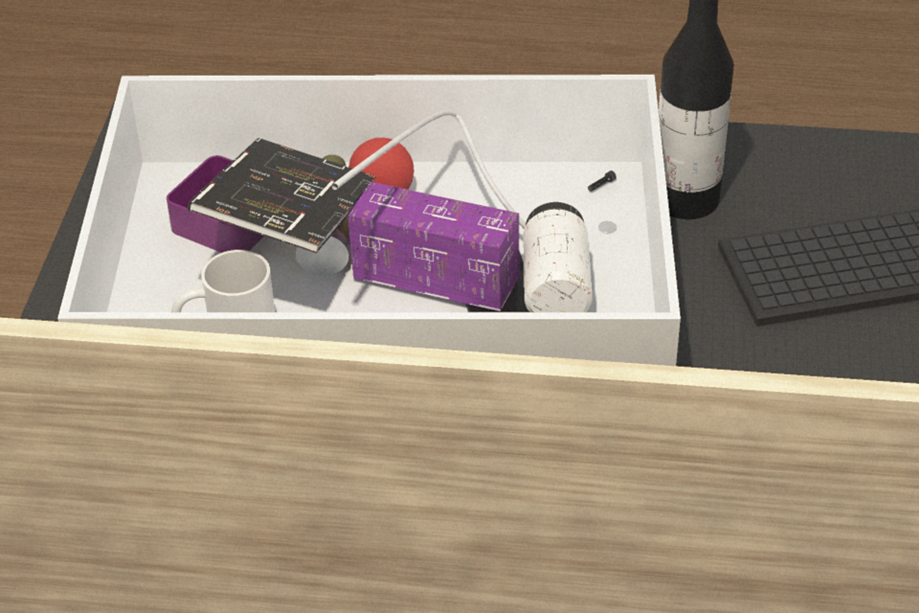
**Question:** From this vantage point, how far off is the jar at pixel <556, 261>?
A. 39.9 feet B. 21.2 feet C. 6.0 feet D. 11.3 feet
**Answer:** C

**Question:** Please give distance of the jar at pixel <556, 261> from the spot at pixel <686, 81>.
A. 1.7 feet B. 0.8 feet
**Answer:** B

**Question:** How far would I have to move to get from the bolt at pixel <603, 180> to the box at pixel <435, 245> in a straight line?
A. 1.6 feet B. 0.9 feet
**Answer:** B

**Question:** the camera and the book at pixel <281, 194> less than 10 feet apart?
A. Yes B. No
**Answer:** A

